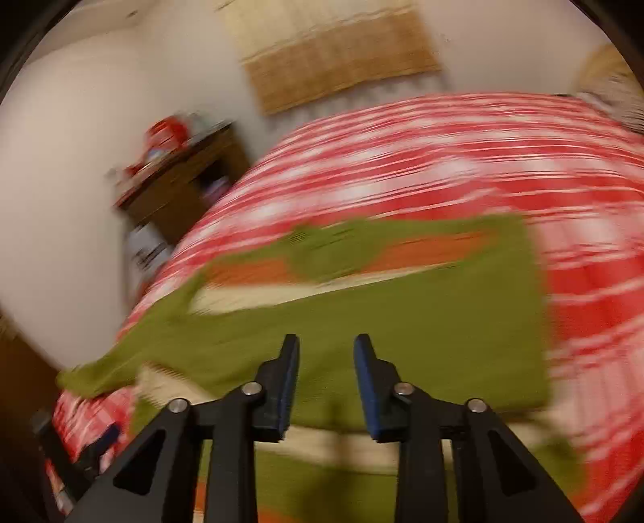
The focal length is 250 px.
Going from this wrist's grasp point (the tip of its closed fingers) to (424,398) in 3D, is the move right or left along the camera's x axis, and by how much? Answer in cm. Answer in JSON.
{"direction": "right", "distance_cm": 3.4}

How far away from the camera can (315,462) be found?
0.460ft

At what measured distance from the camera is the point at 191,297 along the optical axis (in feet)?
1.045

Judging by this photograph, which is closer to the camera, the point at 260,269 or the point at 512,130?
the point at 260,269

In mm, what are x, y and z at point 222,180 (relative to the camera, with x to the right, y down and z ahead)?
(-846, -808, 1819)

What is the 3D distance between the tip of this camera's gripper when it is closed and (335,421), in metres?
0.073

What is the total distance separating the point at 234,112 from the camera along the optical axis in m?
1.794

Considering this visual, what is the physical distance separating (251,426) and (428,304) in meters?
0.171

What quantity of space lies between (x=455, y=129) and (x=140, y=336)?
31.09 inches

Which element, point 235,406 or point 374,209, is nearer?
point 235,406

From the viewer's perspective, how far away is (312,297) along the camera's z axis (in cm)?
25.2

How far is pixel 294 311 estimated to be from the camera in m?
0.247

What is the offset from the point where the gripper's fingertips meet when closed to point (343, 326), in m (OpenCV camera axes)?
(0.015, 0.005, 0.080)

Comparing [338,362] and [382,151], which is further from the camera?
[382,151]

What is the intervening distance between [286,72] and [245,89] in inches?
17.20

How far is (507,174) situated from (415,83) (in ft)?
5.772

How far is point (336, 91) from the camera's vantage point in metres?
1.503

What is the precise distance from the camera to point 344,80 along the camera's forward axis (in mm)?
1419

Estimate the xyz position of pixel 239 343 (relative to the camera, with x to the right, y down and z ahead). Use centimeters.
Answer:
(-8.8, 6.8, 23.8)

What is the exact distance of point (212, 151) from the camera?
1629 millimetres

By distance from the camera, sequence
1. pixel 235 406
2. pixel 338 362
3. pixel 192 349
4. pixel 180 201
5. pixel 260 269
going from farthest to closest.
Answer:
pixel 180 201 > pixel 260 269 > pixel 192 349 > pixel 338 362 > pixel 235 406

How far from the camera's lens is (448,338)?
16.4 cm

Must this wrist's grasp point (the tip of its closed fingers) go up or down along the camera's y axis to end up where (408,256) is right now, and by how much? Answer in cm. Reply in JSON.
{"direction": "up", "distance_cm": 5.8}

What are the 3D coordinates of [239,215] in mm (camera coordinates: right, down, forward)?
(-182, -133, 498)

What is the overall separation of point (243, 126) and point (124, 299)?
5.932 feet

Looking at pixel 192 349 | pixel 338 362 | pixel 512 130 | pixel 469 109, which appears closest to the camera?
pixel 338 362

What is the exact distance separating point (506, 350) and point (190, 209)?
5.731ft
